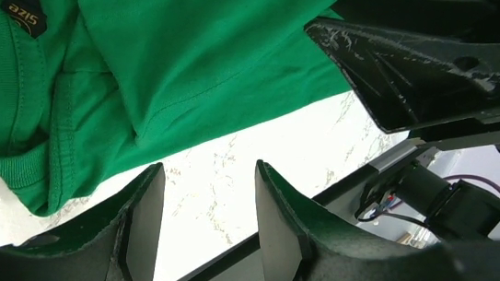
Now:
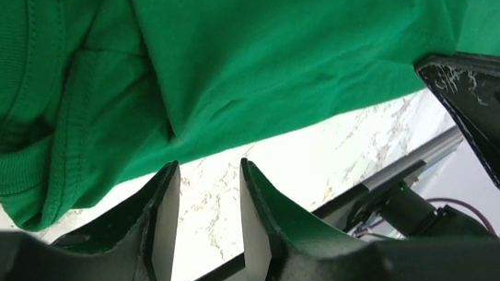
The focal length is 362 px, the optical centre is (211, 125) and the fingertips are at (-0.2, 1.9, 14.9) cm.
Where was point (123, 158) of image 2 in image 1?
[108, 154]
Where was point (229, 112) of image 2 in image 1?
[202, 108]
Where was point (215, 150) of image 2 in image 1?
[195, 142]
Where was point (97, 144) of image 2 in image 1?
[84, 144]
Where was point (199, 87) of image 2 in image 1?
[150, 91]
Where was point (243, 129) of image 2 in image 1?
[219, 122]
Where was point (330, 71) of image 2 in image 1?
[295, 63]
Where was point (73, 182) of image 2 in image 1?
[68, 175]
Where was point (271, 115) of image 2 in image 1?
[244, 107]
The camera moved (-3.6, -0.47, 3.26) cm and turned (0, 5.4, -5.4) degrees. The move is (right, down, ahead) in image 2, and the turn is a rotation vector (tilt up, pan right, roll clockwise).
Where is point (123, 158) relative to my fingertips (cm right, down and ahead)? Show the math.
In image 1: (108, 154)
Lens distortion: small
Without the rotation = (108, 154) rotated by (0, -5.4, 5.4) degrees = (68, 143)
Disparity in x = 68 − 123 = -55 px
Pixels from centre = 68 − 211 = -143 px
Depth = (focal length × move right − pixels from centre × move ahead) / disparity = (362 × (-3.6) − (-143) × 3.26) / (-55) = (-1303.2 − (-466.18)) / (-55) = -837.02 / (-55) = 15.2 cm
Right of the camera = (x − centre x) × depth / focal length = (123 − 211) × 15.2 / 362 = -3.7 cm
Down from the camera = (y − centre y) × depth / focal length = (158 − 125) × 15.2 / 362 = 1.4 cm
Offset = (right, down, depth) − fingertips = (-3.7, 1.4, 15.2) − (-0.2, 1.9, 14.9) = (-3.5, -0.5, 0.3) cm
Between the fingers? maybe
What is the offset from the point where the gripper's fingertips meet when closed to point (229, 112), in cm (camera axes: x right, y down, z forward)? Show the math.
In image 1: (202, 108)
Lens distortion: small
Without the rotation = (202, 108) rotated by (0, -5.4, 5.4) degrees = (169, 105)
Disparity in x = 169 − 229 = -60 px
Pixels from centre = 169 − 211 = -42 px
Depth = (focal length × move right − pixels from centre × move ahead) / disparity = (362 × (-3.6) − (-42) × 3.26) / (-60) = (-1303.2 − (-136.92)) / (-60) = -1166.28 / (-60) = 19.4 cm
Right of the camera = (x − centre x) × depth / focal length = (229 − 211) × 19.4 / 362 = 1.0 cm
Down from the camera = (y − centre y) × depth / focal length = (112 − 125) × 19.4 / 362 = -0.7 cm
Offset = (right, down, depth) − fingertips = (1.0, -0.7, 19.4) − (-0.2, 1.9, 14.9) = (1.2, -2.6, 4.5) cm
Between the fingers? no
